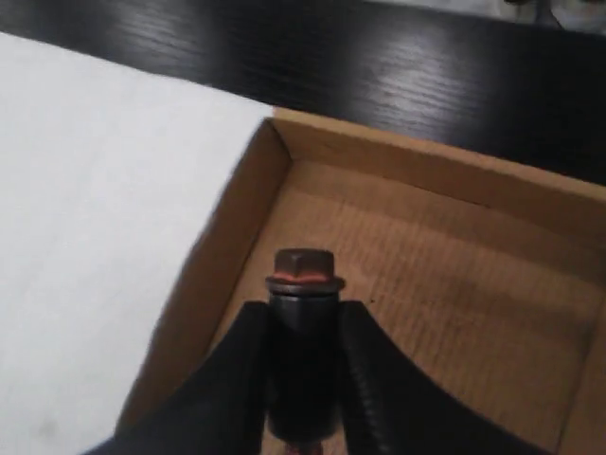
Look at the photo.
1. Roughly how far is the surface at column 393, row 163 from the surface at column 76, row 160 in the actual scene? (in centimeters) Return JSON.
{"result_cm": 19.2}
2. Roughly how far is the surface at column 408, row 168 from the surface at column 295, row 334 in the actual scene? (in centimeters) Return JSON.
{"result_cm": 11.6}
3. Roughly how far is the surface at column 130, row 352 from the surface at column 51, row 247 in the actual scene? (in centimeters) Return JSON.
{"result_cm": 8.2}
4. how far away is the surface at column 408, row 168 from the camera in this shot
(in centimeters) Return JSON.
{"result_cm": 20.1}
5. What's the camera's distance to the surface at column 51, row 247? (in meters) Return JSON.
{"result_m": 0.268}
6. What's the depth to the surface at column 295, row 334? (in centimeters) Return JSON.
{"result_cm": 10.5}
